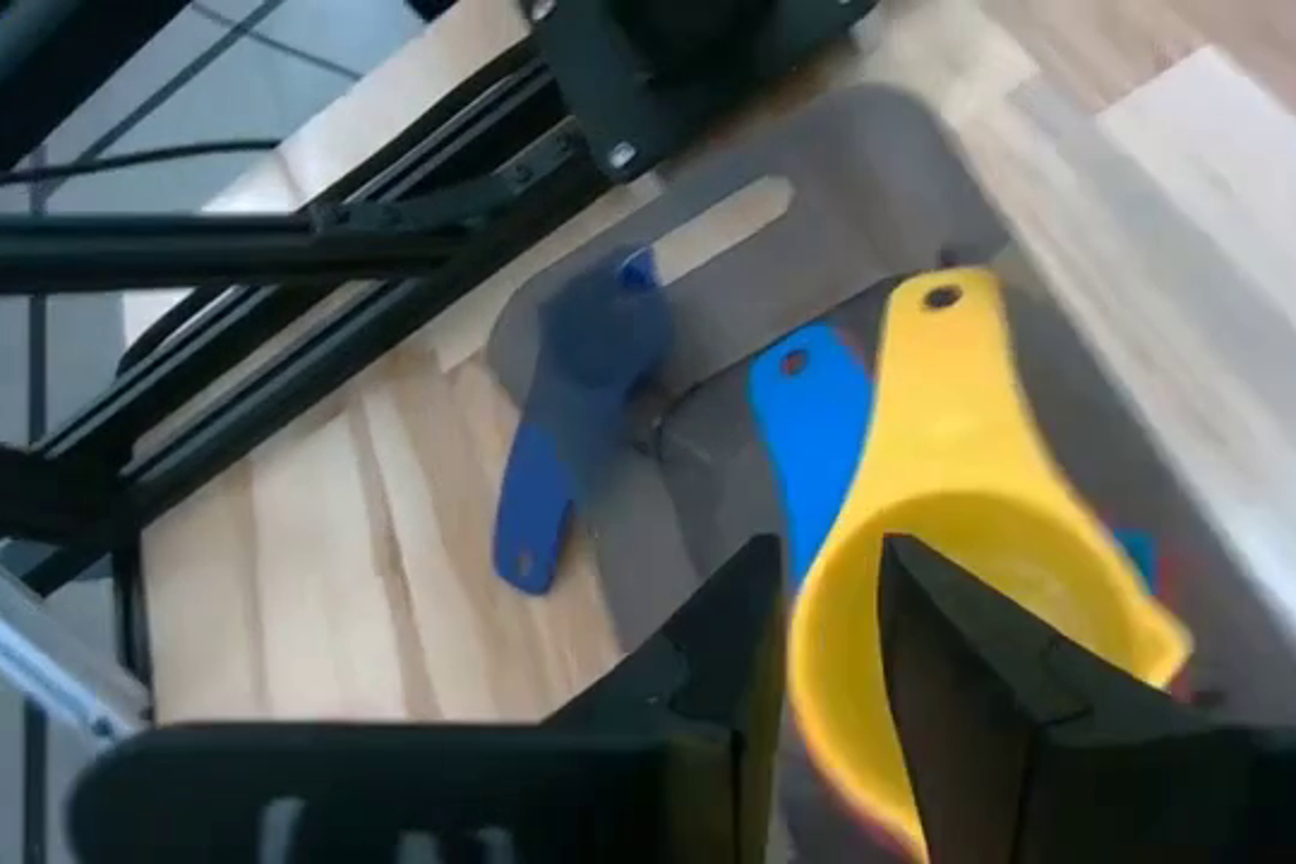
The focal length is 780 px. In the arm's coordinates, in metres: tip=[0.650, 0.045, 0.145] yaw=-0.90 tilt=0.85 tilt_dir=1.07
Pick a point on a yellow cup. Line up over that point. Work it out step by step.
Yellow cup: pixel (958, 483)
Going straight down, the gripper lands at: (991, 665)
Offset right in the picture ≈ 0.007 m (measured parallel to the ground, though from here the point appears left of the landing spot)
Offset up in the picture ≈ 0.033 m
Picture right, in the arm's axes = (cos(yaw), sin(yaw)) = (cos(-0.90), sin(-0.90)) = (0.622, -0.783)
Picture up, in the arm's axes = (-sin(yaw), cos(yaw)) = (0.783, 0.622)
Move = offset right × picture right + offset up × picture up = 0.007 × (0.622, -0.783) + 0.033 × (0.783, 0.622) = (0.030, 0.015) m
New position = tip + move = (0.650, 0.045) + (0.030, 0.015) = (0.680, 0.060) m
Length of the move = √(0.030² + 0.015²) = 0.034 m
Lined up already (within 0.02 m)? 0.034 ≥ 0.02, so no
